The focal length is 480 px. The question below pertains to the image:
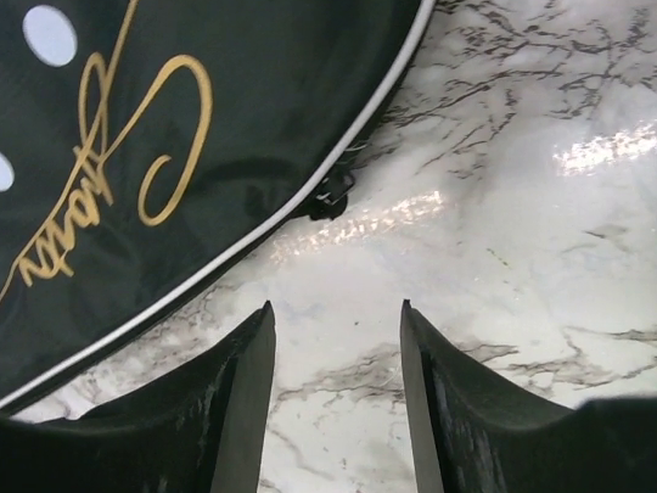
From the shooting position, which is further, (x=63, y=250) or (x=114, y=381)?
(x=114, y=381)

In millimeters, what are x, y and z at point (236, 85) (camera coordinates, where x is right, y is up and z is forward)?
(-30, 53, 159)

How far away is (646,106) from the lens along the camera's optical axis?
15.2cm

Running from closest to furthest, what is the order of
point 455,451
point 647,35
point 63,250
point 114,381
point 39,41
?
point 455,451
point 647,35
point 39,41
point 63,250
point 114,381

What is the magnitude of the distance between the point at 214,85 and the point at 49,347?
0.528 ft

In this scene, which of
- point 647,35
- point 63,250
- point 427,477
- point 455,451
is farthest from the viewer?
point 63,250

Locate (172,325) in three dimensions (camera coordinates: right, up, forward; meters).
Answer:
(-0.088, -0.045, 0.272)

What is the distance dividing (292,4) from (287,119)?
3.5cm

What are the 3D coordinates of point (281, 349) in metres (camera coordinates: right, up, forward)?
(-0.025, -0.055, 0.256)

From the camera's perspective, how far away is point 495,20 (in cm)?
15.4

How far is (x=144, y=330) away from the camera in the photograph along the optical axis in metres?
0.228

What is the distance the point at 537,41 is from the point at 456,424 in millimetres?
137

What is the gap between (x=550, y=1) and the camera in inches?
5.80

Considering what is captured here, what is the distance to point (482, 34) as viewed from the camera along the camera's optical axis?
158 millimetres

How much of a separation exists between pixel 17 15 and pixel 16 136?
0.046 meters

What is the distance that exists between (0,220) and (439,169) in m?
0.191

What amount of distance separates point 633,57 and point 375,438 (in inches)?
8.68

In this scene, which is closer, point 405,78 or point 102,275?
point 405,78

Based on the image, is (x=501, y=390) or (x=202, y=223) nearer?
(x=501, y=390)

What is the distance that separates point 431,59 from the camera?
16.6 centimetres

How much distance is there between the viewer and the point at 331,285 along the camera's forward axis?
226 mm

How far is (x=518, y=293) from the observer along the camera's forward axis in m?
0.199

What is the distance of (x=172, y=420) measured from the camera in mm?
69
